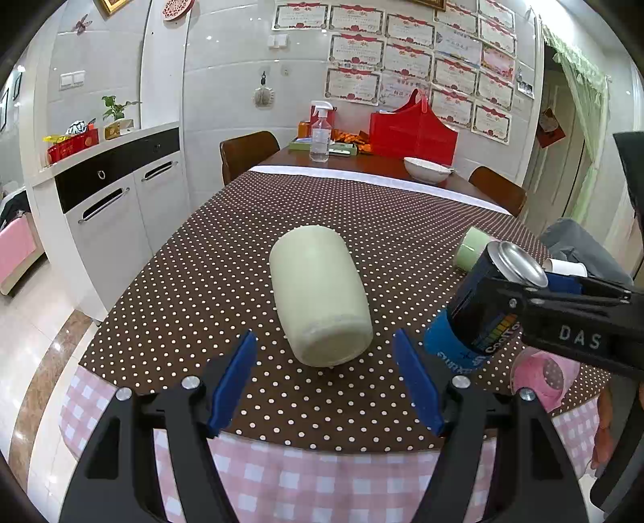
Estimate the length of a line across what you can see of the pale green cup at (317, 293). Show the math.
Actual span ≈ 12.5 cm
Opposite edges: (296, 227), (341, 364)
Span in pixels = √((341 − 296)² + (364 − 227)²) = 144 px
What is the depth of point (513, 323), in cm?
13.2
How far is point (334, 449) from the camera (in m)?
0.139
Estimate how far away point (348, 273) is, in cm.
19.9
